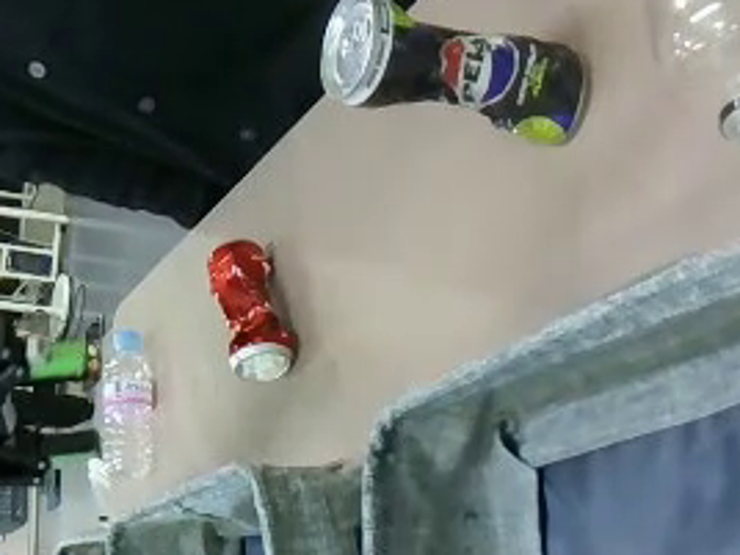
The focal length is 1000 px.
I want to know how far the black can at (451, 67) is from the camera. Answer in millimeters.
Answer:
476 mm.
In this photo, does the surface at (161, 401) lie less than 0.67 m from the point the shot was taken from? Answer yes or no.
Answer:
No.
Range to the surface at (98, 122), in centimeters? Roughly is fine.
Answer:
88 cm.
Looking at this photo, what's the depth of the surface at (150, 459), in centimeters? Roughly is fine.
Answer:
106 cm.
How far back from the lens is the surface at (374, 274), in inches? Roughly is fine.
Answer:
27 in.
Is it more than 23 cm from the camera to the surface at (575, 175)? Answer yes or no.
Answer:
Yes.
